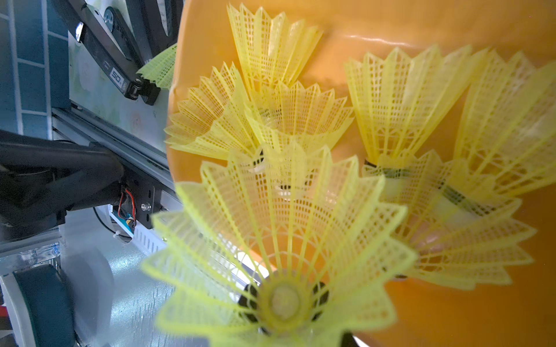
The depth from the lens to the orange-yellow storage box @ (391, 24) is 4.9 inches.
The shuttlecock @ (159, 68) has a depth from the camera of 6.7 inches.
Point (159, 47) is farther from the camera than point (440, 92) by 4.0 inches.
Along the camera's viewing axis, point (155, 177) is 10.8 inches out.
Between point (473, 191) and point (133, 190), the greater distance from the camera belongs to point (133, 190).
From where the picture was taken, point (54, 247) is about 20.7 inches away.
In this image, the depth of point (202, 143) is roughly 5.7 inches.
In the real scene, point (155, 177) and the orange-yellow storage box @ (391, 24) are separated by 11.9 inches, point to point.
